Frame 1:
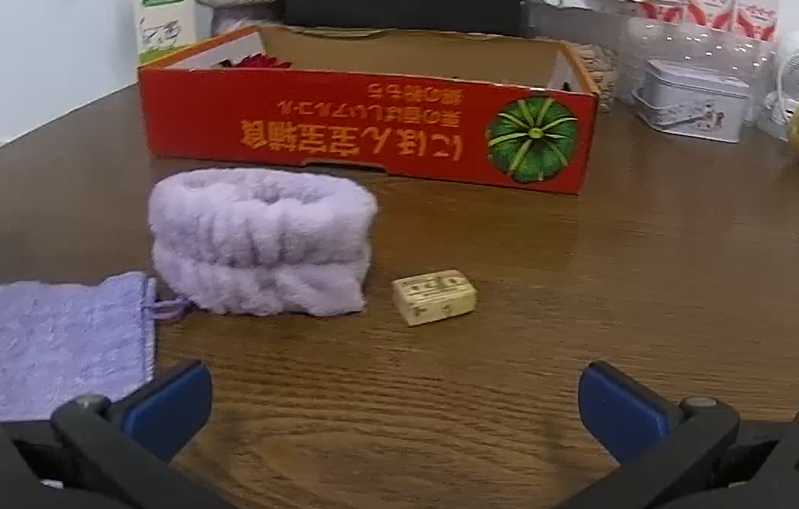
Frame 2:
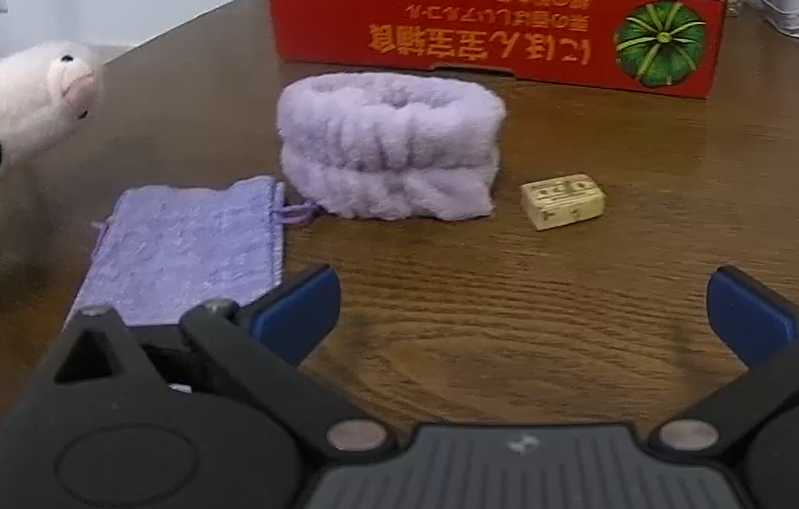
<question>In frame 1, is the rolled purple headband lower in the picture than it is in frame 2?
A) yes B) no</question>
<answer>A</answer>
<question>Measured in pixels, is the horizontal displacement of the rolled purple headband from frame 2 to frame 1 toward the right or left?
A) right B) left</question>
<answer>B</answer>
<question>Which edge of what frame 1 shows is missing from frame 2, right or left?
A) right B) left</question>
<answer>A</answer>
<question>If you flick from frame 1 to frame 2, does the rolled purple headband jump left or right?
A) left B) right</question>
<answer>B</answer>
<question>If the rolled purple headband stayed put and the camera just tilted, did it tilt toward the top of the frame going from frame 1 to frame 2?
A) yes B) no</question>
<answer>B</answer>
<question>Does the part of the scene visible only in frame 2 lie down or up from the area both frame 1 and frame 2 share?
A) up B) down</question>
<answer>B</answer>
